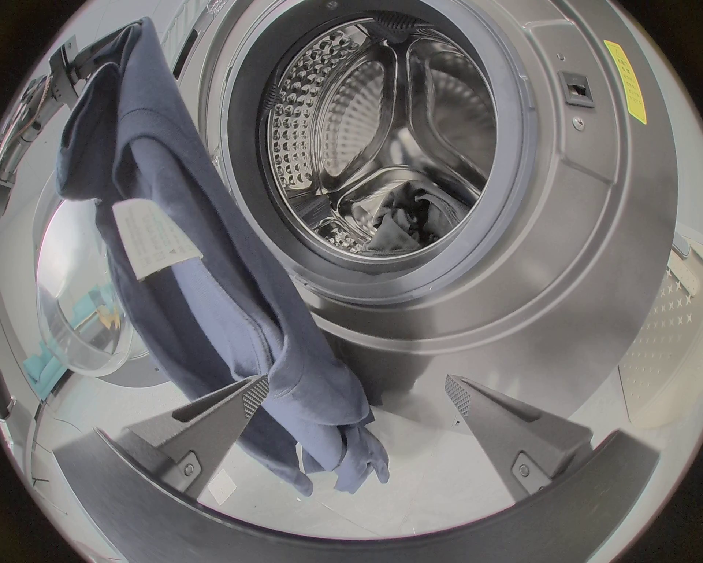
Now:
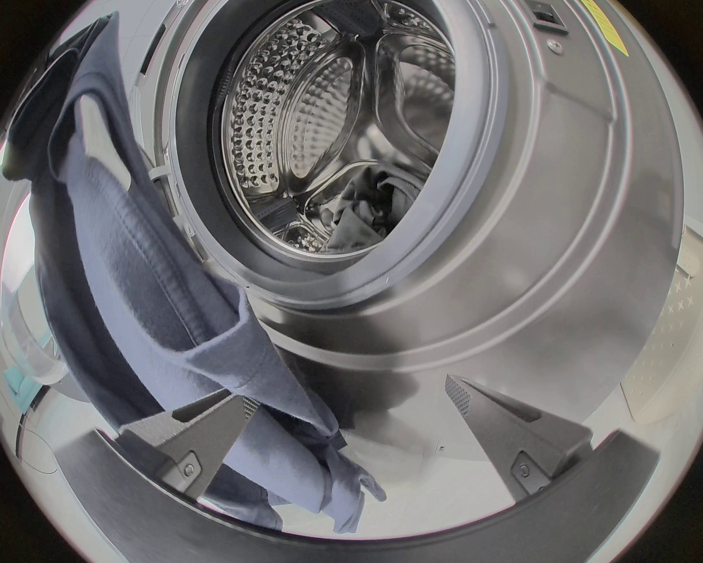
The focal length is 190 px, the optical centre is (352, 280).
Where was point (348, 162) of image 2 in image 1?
[382, 166]
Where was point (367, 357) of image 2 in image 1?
[405, 343]
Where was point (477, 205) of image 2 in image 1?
[497, 243]
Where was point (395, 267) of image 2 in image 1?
[436, 279]
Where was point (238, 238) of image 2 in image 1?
[290, 239]
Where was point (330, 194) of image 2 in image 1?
[362, 193]
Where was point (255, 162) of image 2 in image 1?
[291, 163]
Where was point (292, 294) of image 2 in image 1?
[348, 292]
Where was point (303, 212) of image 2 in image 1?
[336, 209]
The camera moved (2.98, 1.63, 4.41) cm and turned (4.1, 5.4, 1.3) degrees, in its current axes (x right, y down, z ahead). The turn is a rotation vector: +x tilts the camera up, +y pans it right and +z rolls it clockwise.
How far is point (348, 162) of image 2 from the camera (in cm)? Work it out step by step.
Match in image 1: (382, 166)
Lens distortion: too large to triangulate
Estimated depth ≈ 35.9 cm
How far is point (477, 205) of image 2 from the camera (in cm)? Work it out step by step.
Match in image 1: (497, 243)
Lens distortion: too large to triangulate
Estimated depth ≈ 7.7 cm
